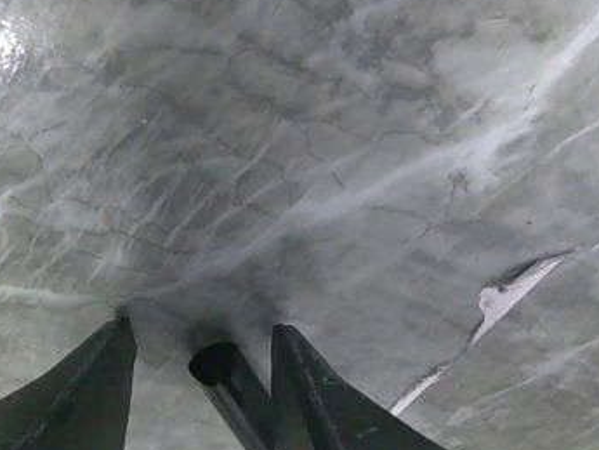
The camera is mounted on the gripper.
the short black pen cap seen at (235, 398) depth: 150 mm.
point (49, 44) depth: 113 mm.
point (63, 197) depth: 128 mm.
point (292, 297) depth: 149 mm.
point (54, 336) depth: 145 mm.
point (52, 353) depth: 148 mm.
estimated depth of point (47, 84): 116 mm.
